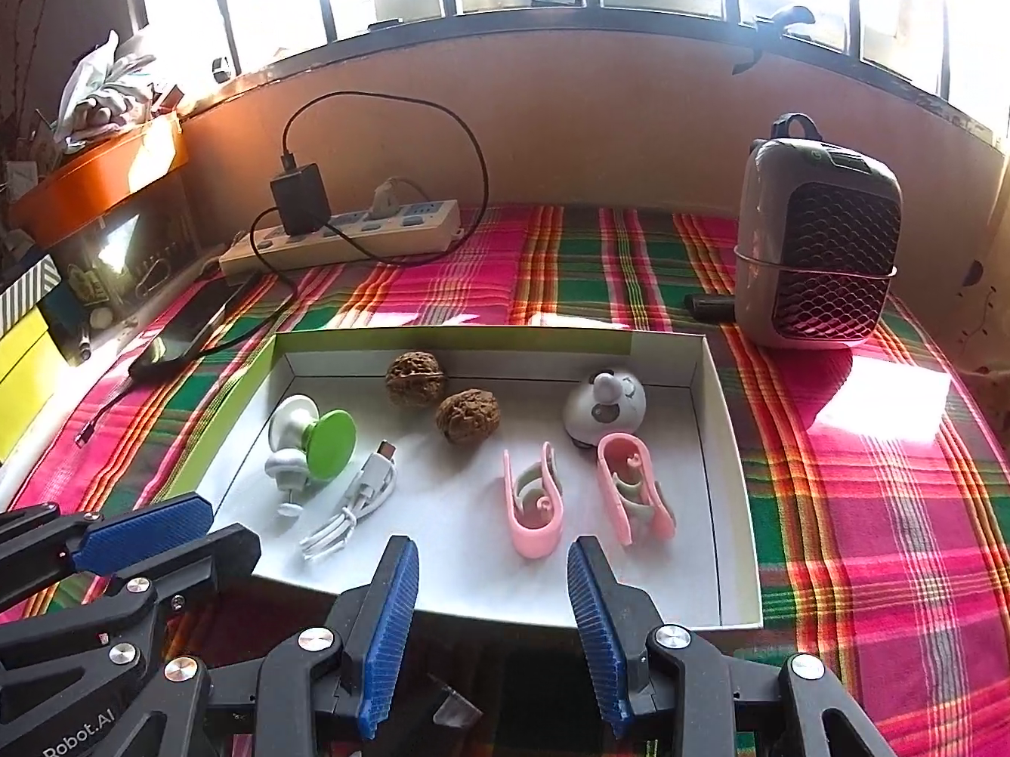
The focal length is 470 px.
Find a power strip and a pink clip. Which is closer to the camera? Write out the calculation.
Power strip: pixel (422, 227), depth ≈ 37.1 cm
Pink clip: pixel (531, 497), depth ≈ 18.3 cm
Compare the depths: 18.3 < 37.1
Answer: pink clip
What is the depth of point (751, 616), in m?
0.124
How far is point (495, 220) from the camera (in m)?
0.425
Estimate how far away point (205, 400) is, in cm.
27.8
